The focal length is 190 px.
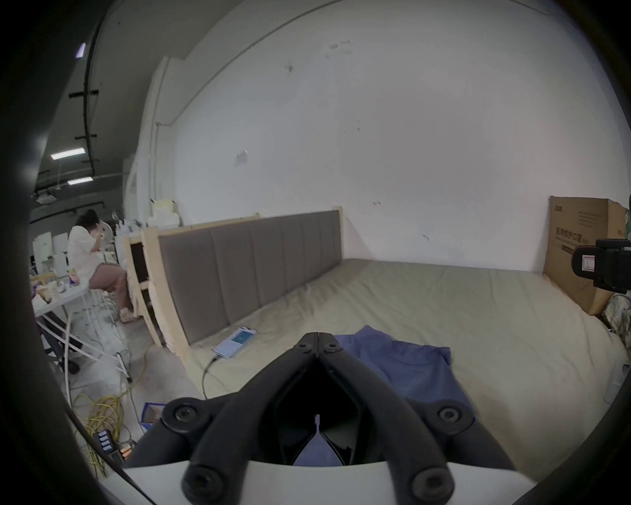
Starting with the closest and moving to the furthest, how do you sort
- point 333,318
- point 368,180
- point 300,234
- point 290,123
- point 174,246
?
point 174,246, point 333,318, point 300,234, point 368,180, point 290,123

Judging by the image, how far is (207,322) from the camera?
0.54m

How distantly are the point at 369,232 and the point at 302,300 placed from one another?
745 mm

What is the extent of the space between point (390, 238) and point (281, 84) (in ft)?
5.61

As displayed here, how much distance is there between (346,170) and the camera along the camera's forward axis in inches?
49.87

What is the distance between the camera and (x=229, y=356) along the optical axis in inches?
17.87

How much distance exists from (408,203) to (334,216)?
0.49 metres

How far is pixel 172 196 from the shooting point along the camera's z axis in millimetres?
2948

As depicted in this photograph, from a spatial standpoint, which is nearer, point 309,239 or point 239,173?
point 309,239

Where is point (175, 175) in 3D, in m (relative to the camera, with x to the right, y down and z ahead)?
(-2.562, -1.407, 2.737)

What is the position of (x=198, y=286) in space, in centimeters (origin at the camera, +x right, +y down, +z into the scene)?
(-36.0, 10.5, 51.6)

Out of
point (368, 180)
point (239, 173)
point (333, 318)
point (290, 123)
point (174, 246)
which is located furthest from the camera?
point (239, 173)

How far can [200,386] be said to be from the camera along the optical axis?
0.34 m

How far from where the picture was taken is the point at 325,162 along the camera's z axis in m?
1.34

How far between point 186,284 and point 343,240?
3.640 ft

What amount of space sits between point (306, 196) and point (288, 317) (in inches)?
42.08

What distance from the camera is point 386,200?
3.867 ft

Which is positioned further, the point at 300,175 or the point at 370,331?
the point at 300,175

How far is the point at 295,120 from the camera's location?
137.1 cm

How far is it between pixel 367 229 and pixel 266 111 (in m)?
1.49

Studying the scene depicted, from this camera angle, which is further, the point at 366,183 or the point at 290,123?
the point at 290,123

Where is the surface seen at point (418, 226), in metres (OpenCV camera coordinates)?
(0.656, -0.165, 1.104)

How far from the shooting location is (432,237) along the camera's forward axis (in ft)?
3.52
